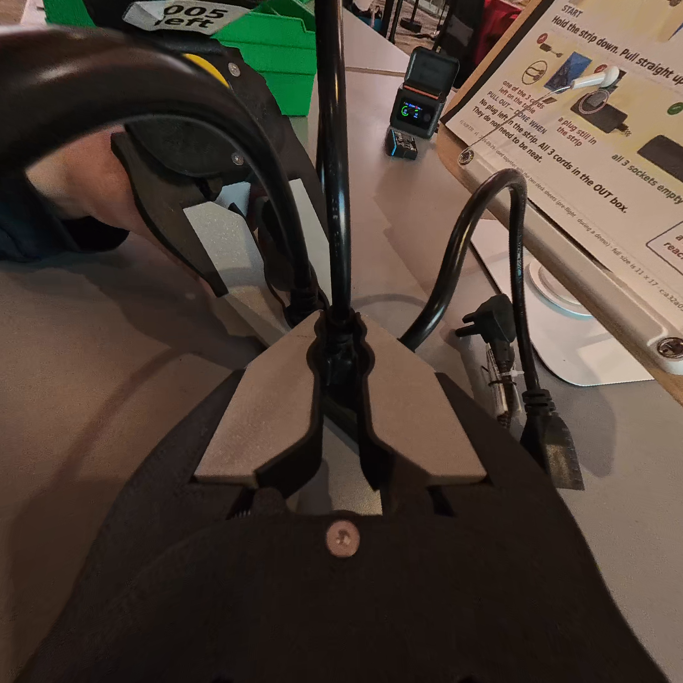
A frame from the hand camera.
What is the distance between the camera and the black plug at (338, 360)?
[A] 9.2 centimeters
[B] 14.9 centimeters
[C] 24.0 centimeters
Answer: [B]
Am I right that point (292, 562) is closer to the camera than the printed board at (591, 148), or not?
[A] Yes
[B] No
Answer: [A]
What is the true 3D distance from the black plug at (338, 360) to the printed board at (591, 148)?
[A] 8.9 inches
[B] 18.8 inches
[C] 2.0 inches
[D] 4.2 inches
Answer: [A]
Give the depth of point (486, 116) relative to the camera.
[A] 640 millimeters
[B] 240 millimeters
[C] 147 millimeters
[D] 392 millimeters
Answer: [B]
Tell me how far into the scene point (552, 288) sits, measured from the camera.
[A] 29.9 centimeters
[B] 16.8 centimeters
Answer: [A]
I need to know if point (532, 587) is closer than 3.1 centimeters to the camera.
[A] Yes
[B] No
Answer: [B]
